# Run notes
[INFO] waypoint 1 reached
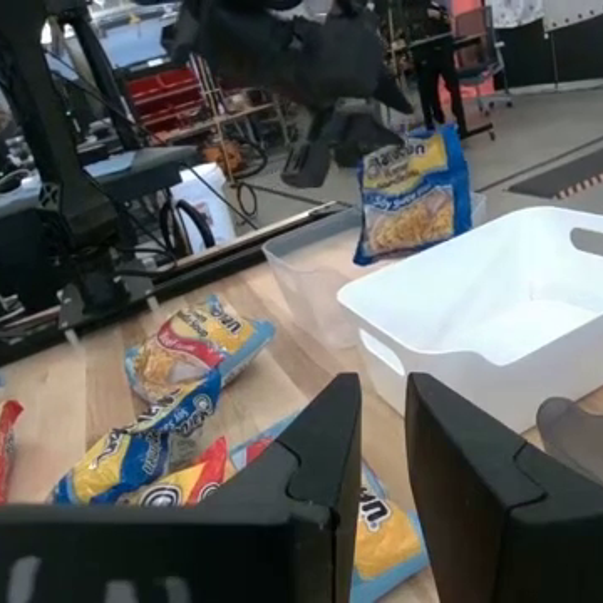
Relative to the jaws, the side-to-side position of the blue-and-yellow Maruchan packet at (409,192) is 6.0 centimetres right.
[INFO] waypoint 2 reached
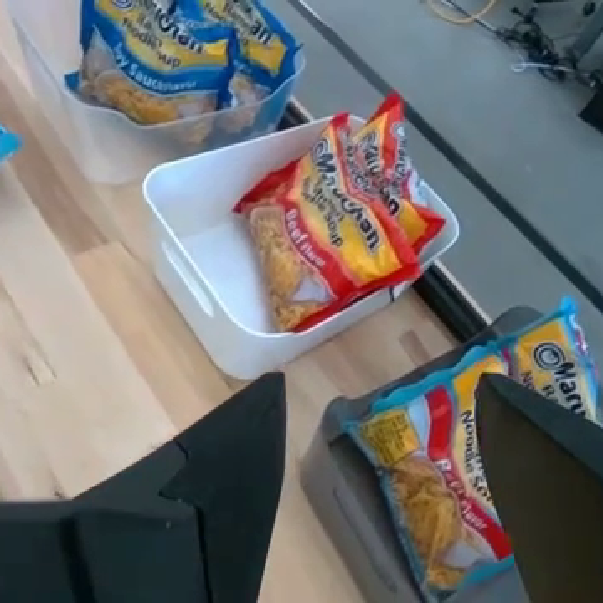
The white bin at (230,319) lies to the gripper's left.
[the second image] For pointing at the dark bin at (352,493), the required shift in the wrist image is down.
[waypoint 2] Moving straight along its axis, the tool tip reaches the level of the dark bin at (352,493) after 15.8 centimetres.
